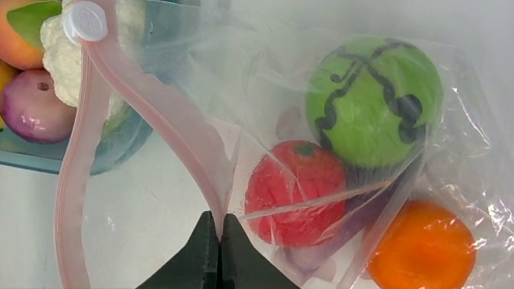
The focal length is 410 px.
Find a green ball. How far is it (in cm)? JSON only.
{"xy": [376, 93], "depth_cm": 25.9}
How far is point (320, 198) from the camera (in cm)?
25.7
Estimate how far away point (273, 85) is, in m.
0.359
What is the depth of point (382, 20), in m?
0.324
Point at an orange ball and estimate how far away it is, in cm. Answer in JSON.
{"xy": [424, 254], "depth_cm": 27.5}
